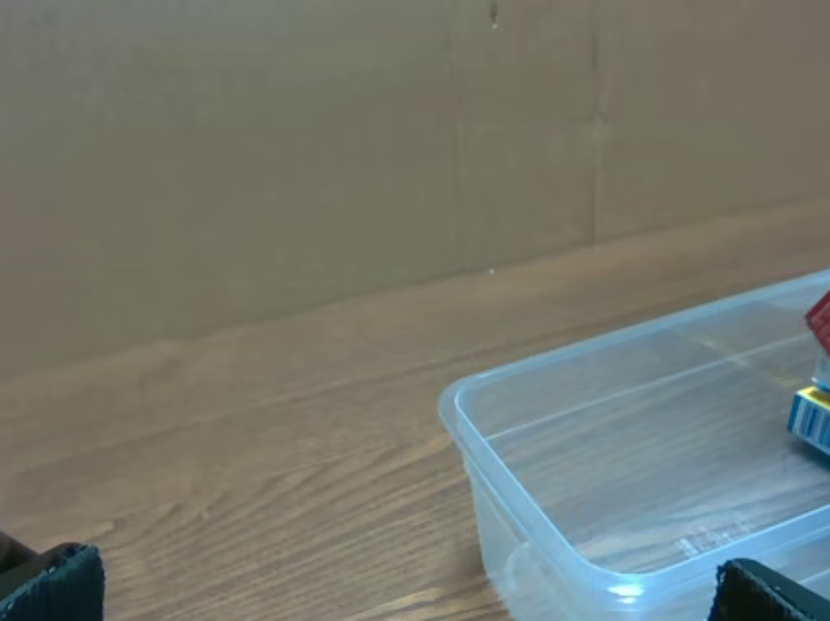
- Do we move right or left to line up with the container seen at <646, 478>?
- The container seen at <646, 478>? right.
- how far till the fingertips are even with the container seen at <646, 478>
Give it in millimetres.
- Around 219mm forward.
